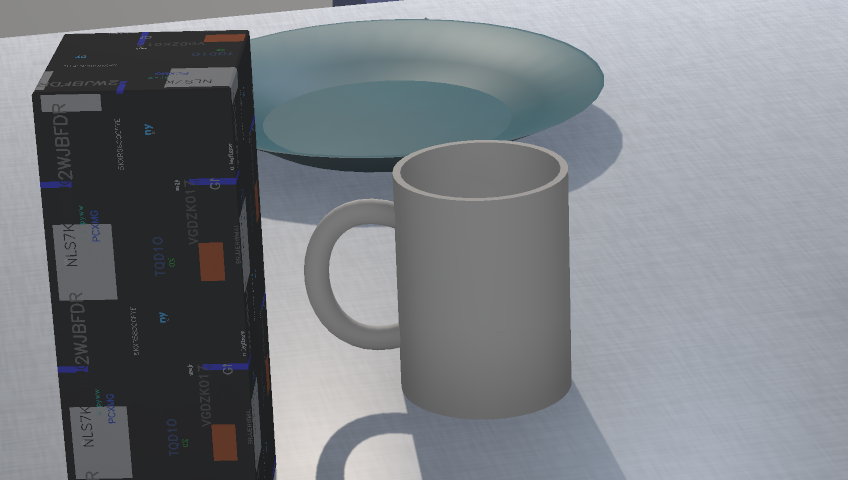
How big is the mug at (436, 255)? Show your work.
Actual size ≈ 10.8 cm
Edges: (435, 145), (439, 414)
Apparent size = sqrt((439 - 435)^2 + (414 - 145)^2) = 269 px
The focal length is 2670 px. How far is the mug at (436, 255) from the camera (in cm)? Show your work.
Depth = focal length * actual size / apparent size = 2670 * 10.8 / 269 = 107.2 cm
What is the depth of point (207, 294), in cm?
91.5
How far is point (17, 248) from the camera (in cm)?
123.3
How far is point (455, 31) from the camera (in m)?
1.453
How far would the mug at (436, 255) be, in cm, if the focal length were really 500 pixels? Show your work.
Depth = focal length * actual size / apparent size = 500 * 10.8 / 269 = 20.1 cm
